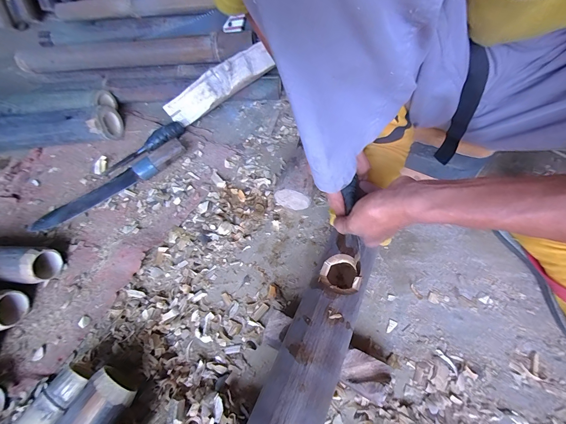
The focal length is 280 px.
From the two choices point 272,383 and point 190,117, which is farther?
point 190,117

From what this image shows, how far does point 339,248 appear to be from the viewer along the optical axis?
14.80 inches

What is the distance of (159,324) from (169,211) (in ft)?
0.674

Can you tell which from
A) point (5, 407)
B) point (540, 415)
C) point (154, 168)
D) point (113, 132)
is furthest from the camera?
point (113, 132)

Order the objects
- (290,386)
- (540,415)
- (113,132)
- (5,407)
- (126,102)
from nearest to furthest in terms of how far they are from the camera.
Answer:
(290,386), (540,415), (5,407), (113,132), (126,102)

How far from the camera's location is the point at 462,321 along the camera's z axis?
1.276 ft

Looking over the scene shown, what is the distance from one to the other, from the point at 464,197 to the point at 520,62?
197 mm

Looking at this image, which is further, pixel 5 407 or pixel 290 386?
pixel 5 407

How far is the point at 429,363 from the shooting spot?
36.1cm

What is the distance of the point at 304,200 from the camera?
18.54 inches

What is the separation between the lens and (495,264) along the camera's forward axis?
16.80 inches

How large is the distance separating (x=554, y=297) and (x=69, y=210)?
799 mm

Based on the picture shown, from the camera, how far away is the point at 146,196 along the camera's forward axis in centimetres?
54.5

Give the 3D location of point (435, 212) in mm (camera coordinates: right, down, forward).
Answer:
(129, 0, 237)

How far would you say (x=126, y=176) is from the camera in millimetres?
553

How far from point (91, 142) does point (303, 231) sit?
536 millimetres

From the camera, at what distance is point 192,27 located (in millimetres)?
721

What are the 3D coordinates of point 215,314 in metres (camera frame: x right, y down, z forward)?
(-0.100, 0.154, 0.418)

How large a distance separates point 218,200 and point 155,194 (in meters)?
0.127

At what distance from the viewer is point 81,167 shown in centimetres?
61.2

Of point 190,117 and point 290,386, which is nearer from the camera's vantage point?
point 290,386

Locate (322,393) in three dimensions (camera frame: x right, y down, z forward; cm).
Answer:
(4.0, 18.2, 27.8)

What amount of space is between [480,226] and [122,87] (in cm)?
79.5
